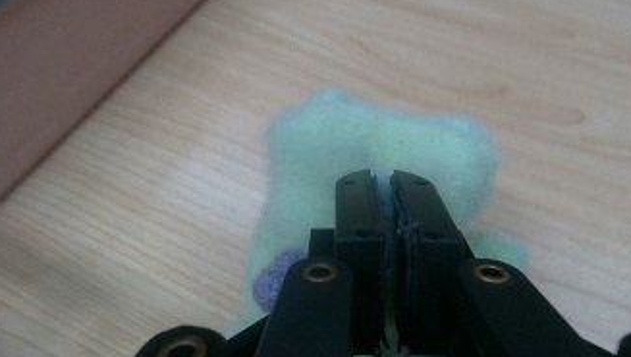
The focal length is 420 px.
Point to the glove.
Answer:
(375,161)

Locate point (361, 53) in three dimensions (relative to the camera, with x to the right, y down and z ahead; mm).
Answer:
(28, -75, 251)

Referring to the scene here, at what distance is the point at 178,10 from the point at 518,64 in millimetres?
208

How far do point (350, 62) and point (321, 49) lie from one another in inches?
0.82

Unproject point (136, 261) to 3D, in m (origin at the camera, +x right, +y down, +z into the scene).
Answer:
(-0.080, 0.037, 0.191)

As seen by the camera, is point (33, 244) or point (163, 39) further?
point (163, 39)

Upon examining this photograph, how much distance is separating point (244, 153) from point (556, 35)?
19.9 cm

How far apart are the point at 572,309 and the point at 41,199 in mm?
247

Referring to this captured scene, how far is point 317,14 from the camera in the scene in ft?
0.892

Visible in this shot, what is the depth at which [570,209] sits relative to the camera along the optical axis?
0.187 m

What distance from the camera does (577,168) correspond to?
19.8 centimetres

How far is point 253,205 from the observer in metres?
0.201

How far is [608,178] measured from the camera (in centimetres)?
19.3

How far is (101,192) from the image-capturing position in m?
0.212

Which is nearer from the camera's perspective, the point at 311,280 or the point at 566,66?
the point at 311,280

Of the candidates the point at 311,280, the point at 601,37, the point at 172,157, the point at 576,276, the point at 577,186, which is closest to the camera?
the point at 311,280

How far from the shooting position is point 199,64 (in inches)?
10.03

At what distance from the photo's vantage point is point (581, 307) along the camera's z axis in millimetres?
163
